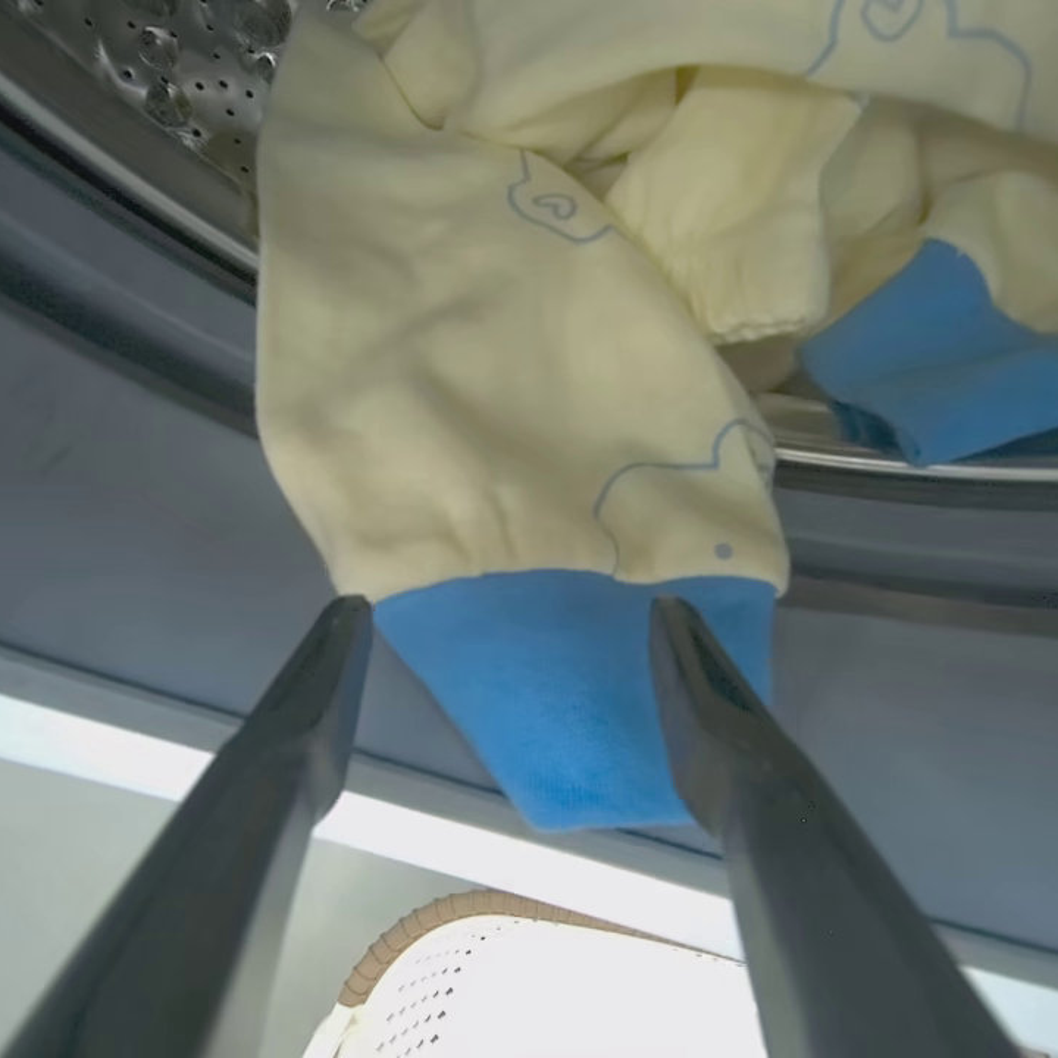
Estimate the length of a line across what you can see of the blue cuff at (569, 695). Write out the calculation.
Real size ~ 4.6 cm
Edges: (563, 830), (576, 570)
Size in the image = sqrt((576 - 563)**2 + (830 - 570)**2) = 260 px
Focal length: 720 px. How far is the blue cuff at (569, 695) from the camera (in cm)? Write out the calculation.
Distance = focal length * real size / size in the image = 720 * 4.6 / 260 = 12.7 cm
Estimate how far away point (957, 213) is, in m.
0.174
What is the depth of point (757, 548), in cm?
13.7
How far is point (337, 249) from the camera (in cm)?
15.7
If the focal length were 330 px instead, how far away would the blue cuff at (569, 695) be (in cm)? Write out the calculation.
Distance = focal length * real size / size in the image = 330 * 4.6 / 260 = 5.8 cm
